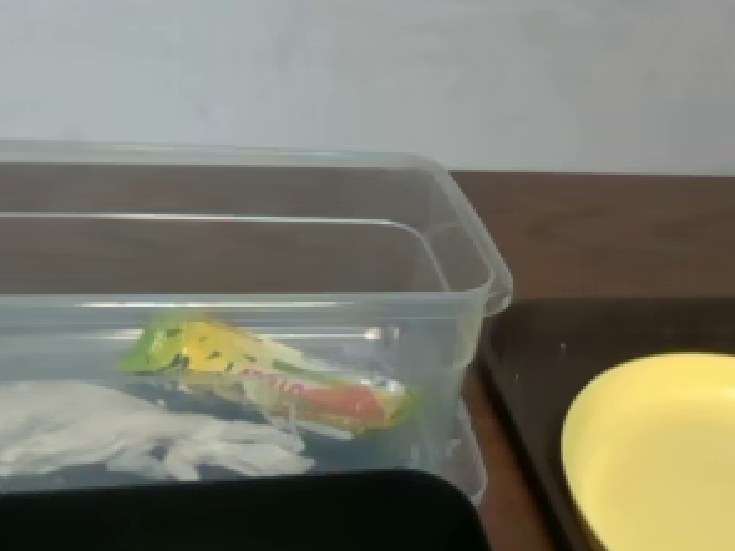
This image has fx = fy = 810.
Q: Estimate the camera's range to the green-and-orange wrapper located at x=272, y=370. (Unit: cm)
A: 27.6 cm
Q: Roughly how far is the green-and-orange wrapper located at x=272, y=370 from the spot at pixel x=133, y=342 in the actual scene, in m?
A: 0.046 m
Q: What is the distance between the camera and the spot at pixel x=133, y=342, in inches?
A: 10.4 in
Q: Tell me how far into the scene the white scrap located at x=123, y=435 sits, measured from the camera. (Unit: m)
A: 0.305 m
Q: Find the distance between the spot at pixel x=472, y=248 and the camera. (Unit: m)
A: 0.306 m
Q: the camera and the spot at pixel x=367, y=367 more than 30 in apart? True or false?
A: false
